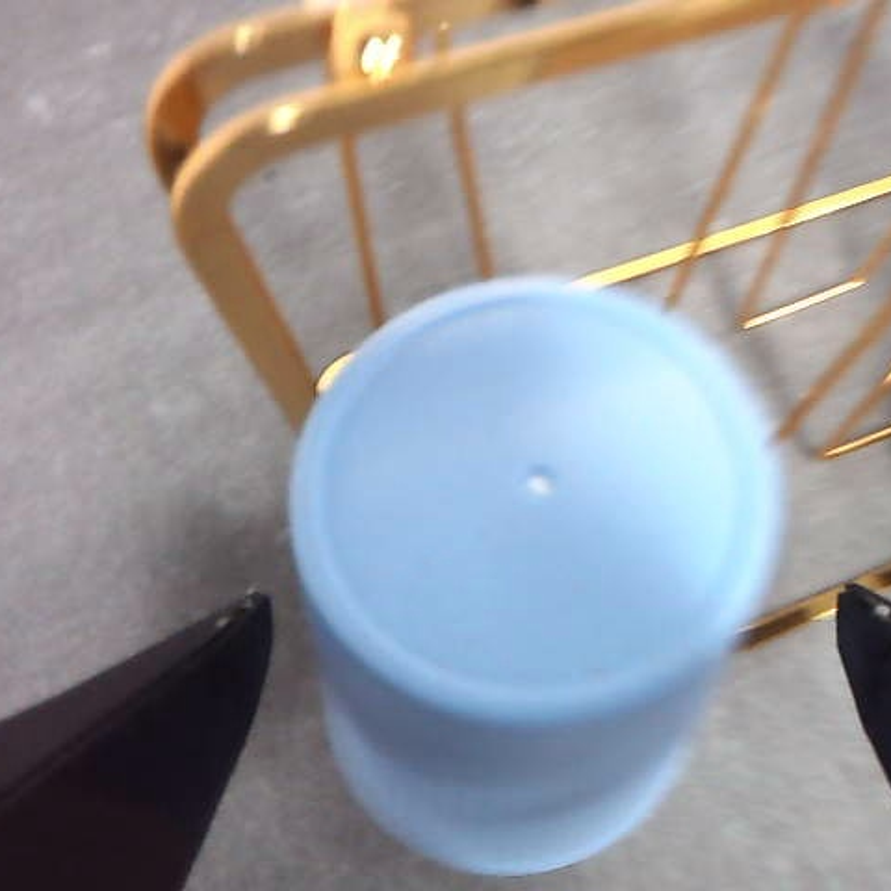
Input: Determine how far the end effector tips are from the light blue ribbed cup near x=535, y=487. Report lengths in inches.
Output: 1.6 inches
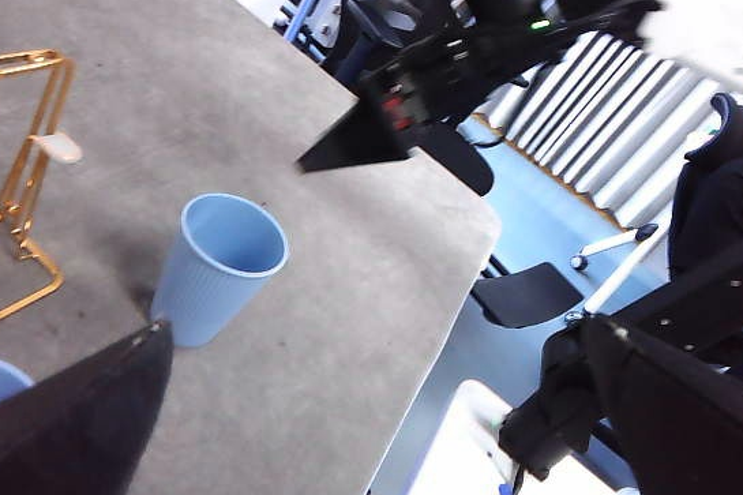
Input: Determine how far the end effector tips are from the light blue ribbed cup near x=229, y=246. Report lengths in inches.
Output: 15.3 inches
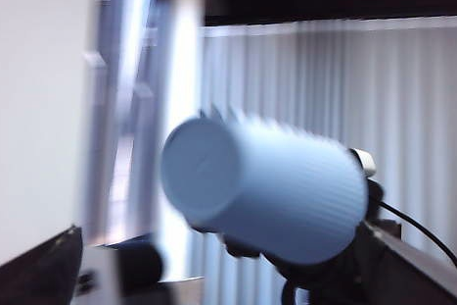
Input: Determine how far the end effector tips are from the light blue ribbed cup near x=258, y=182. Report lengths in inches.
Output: 3.8 inches
